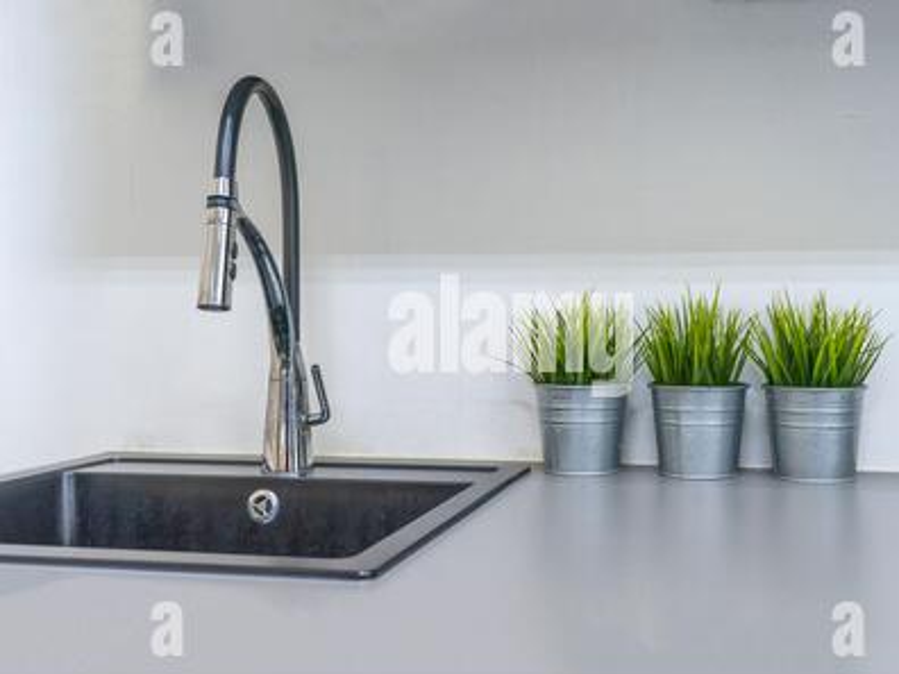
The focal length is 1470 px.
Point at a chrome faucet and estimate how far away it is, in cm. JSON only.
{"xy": [275, 284], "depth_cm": 167.8}
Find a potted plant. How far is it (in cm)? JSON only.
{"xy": [816, 384], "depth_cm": 164.9}
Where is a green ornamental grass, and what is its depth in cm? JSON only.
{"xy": [816, 343], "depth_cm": 165.5}
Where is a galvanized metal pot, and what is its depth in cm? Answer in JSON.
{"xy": [816, 432], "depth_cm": 163.7}
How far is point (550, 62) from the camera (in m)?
1.796
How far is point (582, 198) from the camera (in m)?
1.791
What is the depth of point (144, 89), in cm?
190.5
